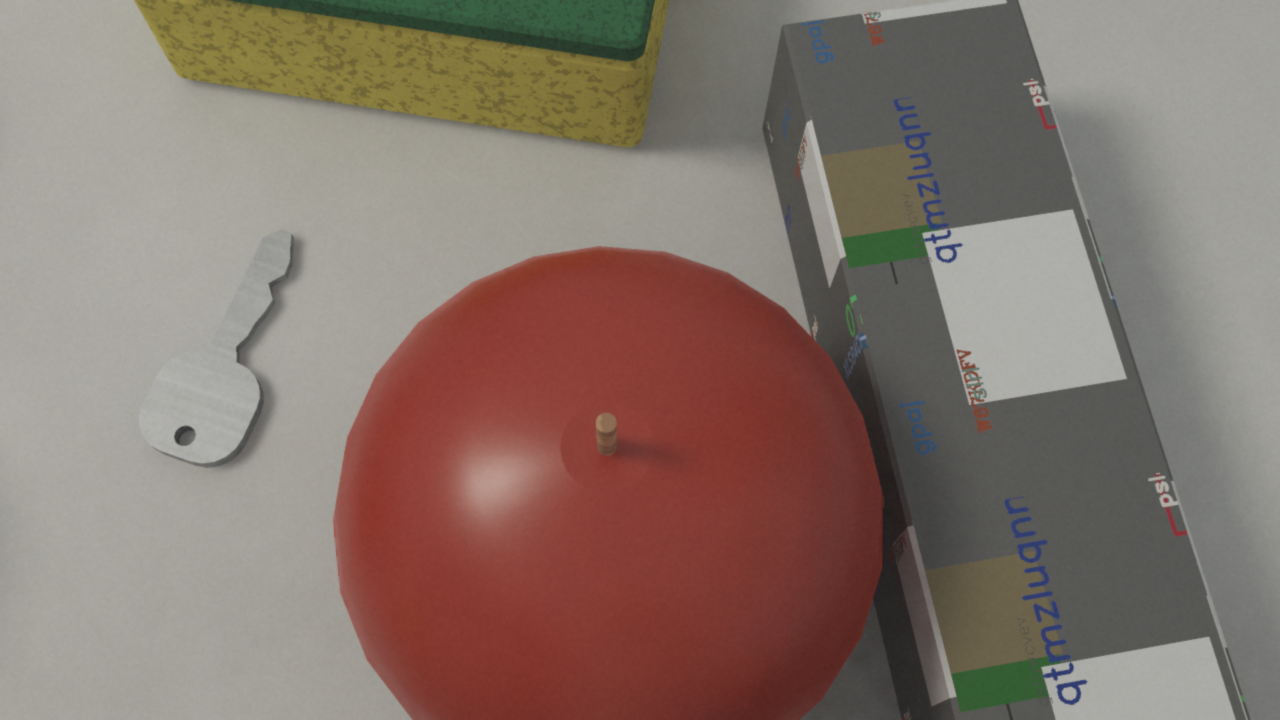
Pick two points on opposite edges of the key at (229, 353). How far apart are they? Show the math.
Real size ≈ 4.9 cm
Edge pixels: (177, 458), (290, 232)
Apparent size = √((290 - 177)² + (458 - 232)²) = 253 px
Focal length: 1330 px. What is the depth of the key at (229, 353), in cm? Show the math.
Depth = focal length · real size / apparent size = 1330 · 4.9 / 253 = 25.8 cm
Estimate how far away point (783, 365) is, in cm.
18.4
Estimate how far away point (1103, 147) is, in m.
0.274
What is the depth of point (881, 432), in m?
0.215
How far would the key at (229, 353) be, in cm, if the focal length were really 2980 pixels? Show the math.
Depth = focal length · real size / apparent size = 2980 · 4.9 / 253 = 57.7 cm
